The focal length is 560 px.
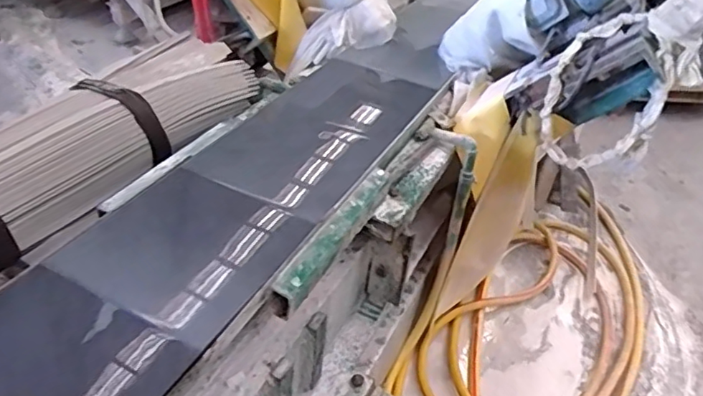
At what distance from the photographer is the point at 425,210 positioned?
156.6cm

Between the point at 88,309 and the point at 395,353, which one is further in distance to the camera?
the point at 395,353

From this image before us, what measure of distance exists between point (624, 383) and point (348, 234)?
1.176 metres

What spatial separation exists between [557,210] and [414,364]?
102.5cm

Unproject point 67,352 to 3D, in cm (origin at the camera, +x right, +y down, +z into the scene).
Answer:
(-35.9, 19.5, 71.0)

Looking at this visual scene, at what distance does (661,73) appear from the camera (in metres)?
1.135

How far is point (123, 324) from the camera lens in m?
0.758

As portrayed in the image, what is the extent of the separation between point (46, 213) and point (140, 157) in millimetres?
215

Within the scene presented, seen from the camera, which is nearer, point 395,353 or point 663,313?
point 395,353

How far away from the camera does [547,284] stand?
6.491 feet

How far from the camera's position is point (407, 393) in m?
1.566

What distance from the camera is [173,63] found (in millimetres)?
1339

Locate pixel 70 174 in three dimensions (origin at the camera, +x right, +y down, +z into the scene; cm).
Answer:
(-54.0, -4.5, 108.1)

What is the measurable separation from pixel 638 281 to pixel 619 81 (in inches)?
39.14

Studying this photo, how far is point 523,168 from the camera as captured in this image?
55.34 inches

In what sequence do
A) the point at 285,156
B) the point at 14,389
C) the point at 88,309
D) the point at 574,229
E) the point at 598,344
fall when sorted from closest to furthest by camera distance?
1. the point at 14,389
2. the point at 88,309
3. the point at 285,156
4. the point at 598,344
5. the point at 574,229

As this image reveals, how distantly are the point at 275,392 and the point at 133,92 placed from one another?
701 millimetres

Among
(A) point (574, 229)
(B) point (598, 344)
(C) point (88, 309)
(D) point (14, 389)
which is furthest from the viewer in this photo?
(A) point (574, 229)

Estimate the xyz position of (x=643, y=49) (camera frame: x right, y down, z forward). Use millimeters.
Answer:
(578, -294, 1111)

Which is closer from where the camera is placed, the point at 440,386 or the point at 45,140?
the point at 45,140

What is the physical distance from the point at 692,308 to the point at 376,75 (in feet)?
4.629

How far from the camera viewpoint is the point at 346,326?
48.60 inches

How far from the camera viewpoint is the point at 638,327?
1.854 m
